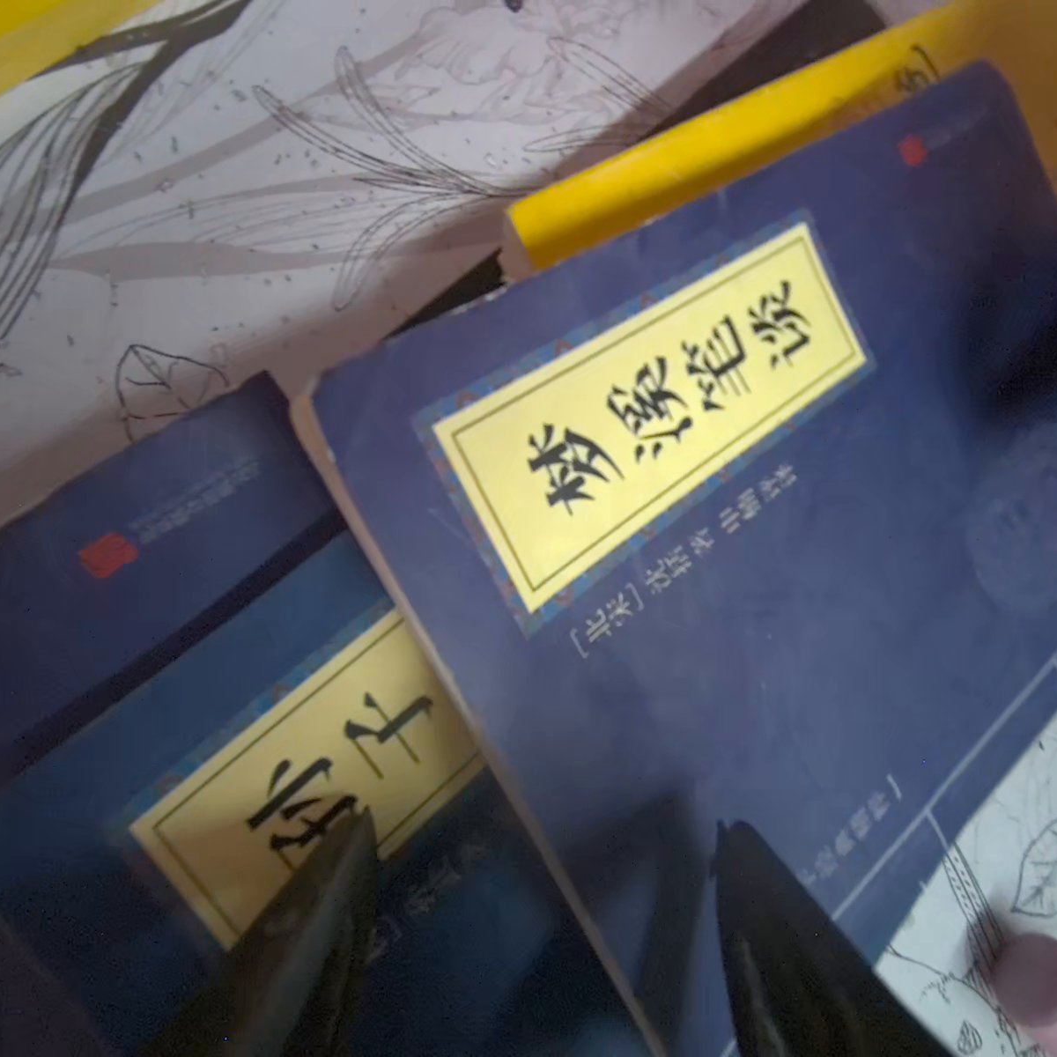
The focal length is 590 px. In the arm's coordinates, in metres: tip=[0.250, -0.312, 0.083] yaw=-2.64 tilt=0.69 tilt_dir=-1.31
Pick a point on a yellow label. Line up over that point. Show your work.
Yellow label: pixel (588, 446)
Going straight down, the gripper lands at: (536, 858)
Gap right in the picture ≈ 0.008 m
Gap up in the picture ≈ 0.062 m
Picture right, in the arm's axes = (cos(yaw), sin(yaw)) = (cos(-2.64), sin(-2.64)) = (-0.877, -0.481)
Picture up, in the arm's axes = (-sin(yaw), cos(yaw)) = (0.481, -0.877)
Move = gap right · picture right + gap up · picture up = 0.008 · (-0.877, -0.481) + 0.062 · (0.481, -0.877) = (0.023, -0.058) m
Goal = tip + move = (0.250, -0.312) + (0.023, -0.058) = (0.273, -0.370) m
Distance to move = √(0.023² + (-0.058)²) = 0.062 m
Lined up before the move (within 0.02 m)? 0.062 ≥ 0.02, so no
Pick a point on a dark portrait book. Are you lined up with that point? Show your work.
Dark portrait book: pixel (765, 559)
Going straight down, the gripper lands at: (536, 858)
Gap right in the picture ≈ 0.044 m
Gap up in the picture ≈ 0.045 m
Picture right, in the arm's axes = (cos(yaw), sin(yaw)) = (cos(-2.64), sin(-2.64)) = (-0.877, -0.481)
Picture up, in the arm's axes = (-sin(yaw), cos(yaw)) = (0.481, -0.877)
Move = gap right · picture right + gap up · picture up = 0.044 · (-0.877, -0.481) + 0.045 · (0.481, -0.877) = (-0.017, -0.061) m
Goal = tip + move = (0.250, -0.312) + (-0.017, -0.061) = (0.233, -0.373) m
Distance to move = √((-0.017)² + (-0.061)²) = 0.063 m
Lined up (within 0.02 m)? 0.063 ≥ 0.02, so no
